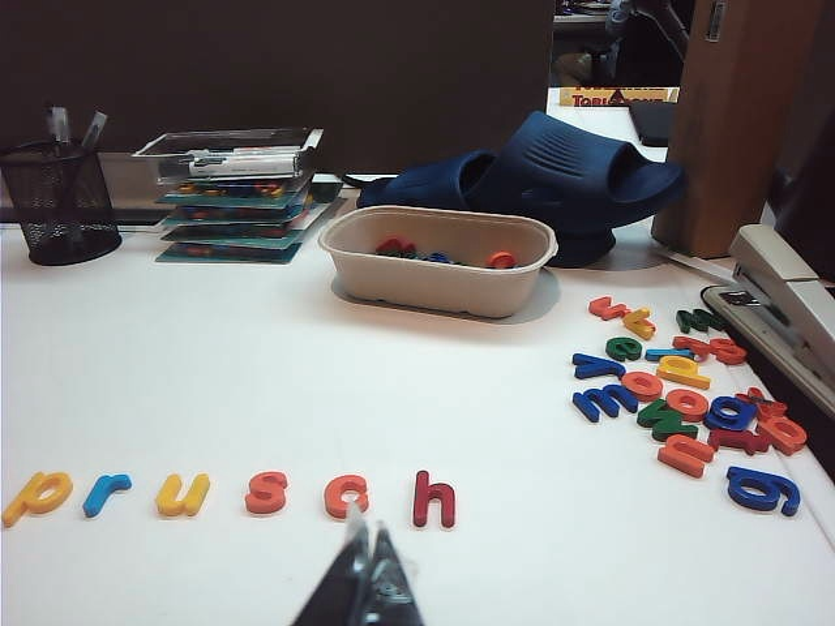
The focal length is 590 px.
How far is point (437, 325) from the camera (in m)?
0.451
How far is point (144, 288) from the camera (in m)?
0.515
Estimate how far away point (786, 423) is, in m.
0.339
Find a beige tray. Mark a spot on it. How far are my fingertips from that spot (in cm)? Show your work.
Where the fingertips would meet: pixel (369, 542), depth ≈ 9.6 cm
Beige tray: pixel (436, 281), depth ≈ 44.4 cm
Ahead = object depth - fingertip depth = 44.4 - 9.6 = 34.8 cm
Right of the fingertips ≈ 1.7 cm
Down from the fingertips ≈ -6.0 cm
Distance = √(ahead² + right² + down²) = √(34.8² + 1.7² + (-6.0)²) = 35.4 cm
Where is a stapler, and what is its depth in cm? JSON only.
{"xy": [783, 295], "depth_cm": 39.2}
